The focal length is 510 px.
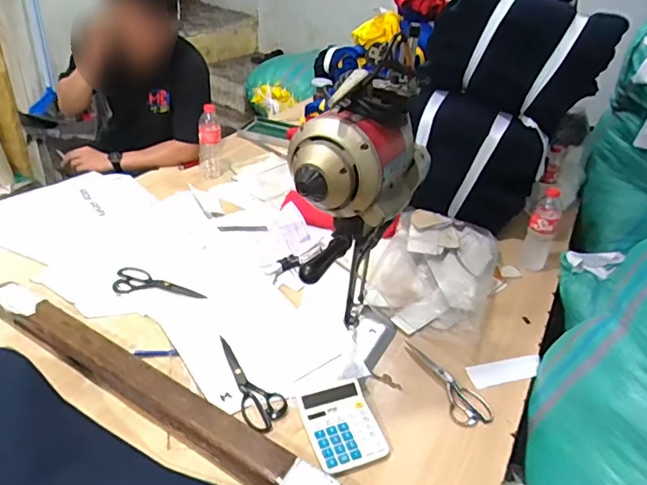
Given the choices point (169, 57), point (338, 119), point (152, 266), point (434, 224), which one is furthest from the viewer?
point (169, 57)

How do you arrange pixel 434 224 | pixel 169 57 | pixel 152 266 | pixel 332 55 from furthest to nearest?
1. pixel 332 55
2. pixel 169 57
3. pixel 434 224
4. pixel 152 266

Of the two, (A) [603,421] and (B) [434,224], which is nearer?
(A) [603,421]

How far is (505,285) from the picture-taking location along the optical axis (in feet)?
3.979

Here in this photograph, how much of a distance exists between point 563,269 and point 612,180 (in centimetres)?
56.0

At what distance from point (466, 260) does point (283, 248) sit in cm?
44.2

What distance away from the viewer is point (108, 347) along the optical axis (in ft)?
2.990

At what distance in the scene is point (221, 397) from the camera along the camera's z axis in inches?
35.11

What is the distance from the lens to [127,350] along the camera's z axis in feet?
3.082

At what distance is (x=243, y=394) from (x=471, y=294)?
560 mm

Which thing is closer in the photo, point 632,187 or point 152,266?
point 152,266

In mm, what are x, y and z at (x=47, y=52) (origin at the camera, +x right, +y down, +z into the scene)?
(-1330, -919, 2453)

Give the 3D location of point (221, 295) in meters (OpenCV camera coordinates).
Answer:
(-0.215, 0.112, 1.074)

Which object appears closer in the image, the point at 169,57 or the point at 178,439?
the point at 178,439

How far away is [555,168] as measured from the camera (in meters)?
1.456

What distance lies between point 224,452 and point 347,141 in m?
0.498

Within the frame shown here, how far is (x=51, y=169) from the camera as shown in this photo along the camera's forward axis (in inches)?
101.80

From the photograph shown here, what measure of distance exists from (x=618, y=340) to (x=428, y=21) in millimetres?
1190

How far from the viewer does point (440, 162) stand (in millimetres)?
1329

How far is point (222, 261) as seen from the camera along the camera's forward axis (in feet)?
3.927

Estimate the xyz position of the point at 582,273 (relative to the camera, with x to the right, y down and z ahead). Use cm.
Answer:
(63.8, 7.7, 125.0)

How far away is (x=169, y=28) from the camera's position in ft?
4.593

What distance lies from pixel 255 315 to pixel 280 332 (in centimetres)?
6.6
